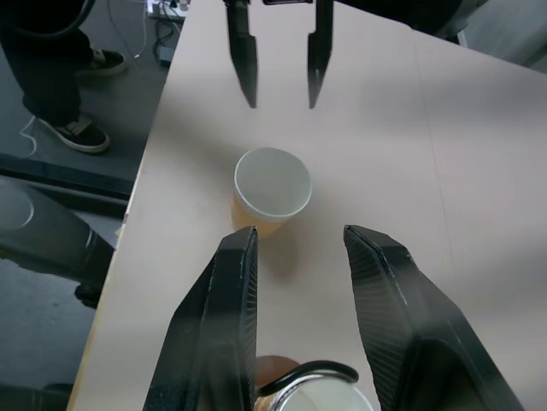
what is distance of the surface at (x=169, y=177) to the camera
14.2 inches
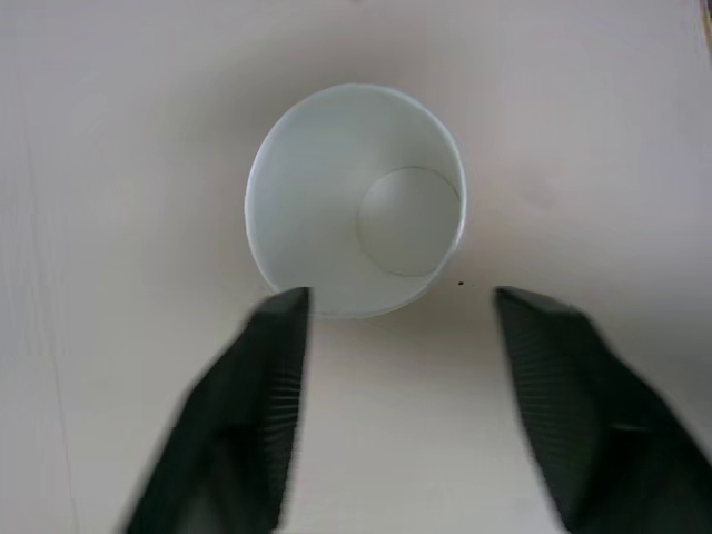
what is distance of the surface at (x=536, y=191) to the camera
7.6 inches
